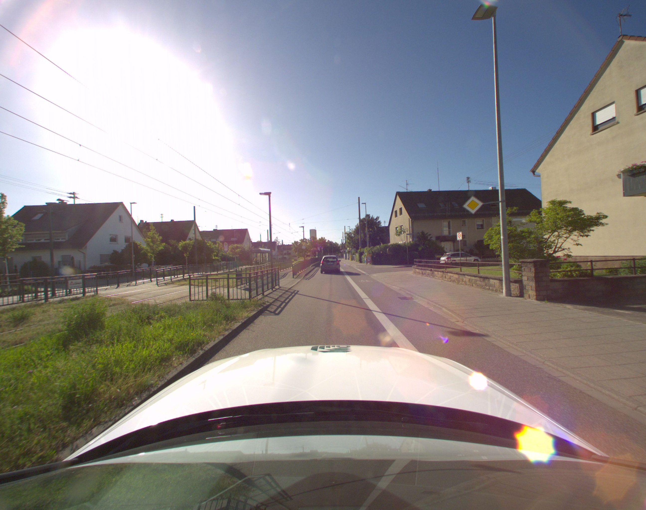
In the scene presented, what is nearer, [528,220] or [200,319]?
[200,319]

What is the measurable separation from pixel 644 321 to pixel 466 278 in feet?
18.3

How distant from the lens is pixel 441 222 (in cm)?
3261

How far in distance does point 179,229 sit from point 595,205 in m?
57.4

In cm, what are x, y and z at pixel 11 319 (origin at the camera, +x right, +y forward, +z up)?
(-891, 682, -185)

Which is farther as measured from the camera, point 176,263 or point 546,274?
point 176,263

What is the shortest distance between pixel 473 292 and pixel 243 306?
734 centimetres

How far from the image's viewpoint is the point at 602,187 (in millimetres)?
12440

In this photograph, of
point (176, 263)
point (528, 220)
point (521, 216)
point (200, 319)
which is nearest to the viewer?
point (200, 319)

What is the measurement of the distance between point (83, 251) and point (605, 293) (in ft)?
138

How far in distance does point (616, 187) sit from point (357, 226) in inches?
1532

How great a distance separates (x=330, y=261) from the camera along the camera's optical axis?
774 inches

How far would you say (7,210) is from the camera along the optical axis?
15.4 m

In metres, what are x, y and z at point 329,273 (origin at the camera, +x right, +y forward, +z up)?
(0.14, 20.08, -1.66)

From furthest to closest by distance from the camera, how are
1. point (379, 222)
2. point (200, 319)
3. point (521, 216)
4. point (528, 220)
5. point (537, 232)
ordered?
point (379, 222) > point (521, 216) > point (528, 220) > point (537, 232) > point (200, 319)

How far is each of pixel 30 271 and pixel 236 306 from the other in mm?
31467

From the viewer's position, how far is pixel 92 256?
28755mm

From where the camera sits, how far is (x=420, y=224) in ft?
106

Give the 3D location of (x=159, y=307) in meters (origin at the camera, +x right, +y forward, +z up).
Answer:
(-4.64, 6.67, -1.47)

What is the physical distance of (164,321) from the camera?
17.2 ft

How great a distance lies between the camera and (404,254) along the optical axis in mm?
29569

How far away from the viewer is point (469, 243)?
3273cm

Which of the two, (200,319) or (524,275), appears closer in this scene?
(200,319)
